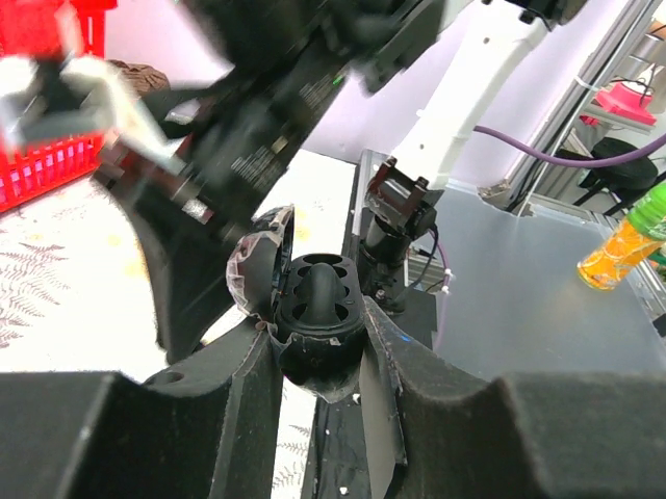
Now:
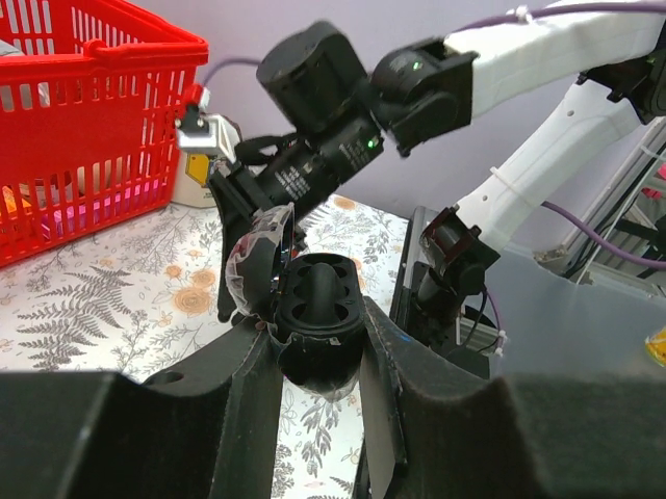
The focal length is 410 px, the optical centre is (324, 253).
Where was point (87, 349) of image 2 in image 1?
[27, 331]
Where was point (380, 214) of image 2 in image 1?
[327, 161]
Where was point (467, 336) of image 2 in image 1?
[416, 278]
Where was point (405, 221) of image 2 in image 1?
[352, 167]
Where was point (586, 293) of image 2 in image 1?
[526, 225]
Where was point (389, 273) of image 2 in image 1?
[340, 223]
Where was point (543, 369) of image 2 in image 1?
[486, 302]
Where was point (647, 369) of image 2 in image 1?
[578, 291]
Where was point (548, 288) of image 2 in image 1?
[492, 223]
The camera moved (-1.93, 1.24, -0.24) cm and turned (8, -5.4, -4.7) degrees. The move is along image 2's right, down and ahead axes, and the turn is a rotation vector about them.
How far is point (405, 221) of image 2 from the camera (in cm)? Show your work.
Same point in image 1: (352, 167)
Lens distortion: small
Without the rotation = (352, 167) rotated by (-8, 5.4, 4.7) degrees = (395, 229)
Disparity in x = 395 − 405 = -10 px
Pixels from centre = 395 − 324 = 71 px
Depth = (focal length × move right − pixels from centre × move ahead) / disparity = (410 × (-1.93) − 71 × (-0.24)) / (-10) = (-791.3 − (-17.04)) / (-10) = -774.26 / (-10) = 77.4 cm
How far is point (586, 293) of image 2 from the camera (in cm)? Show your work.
Same point in image 1: (526, 225)
Lens distortion: small
Without the rotation = (526, 225) rotated by (-8, 5.4, 4.7) degrees = (577, 302)
Disparity in x = 577 − 586 = -9 px, too small to triangulate
Estimated depth ≈ 72.2 cm
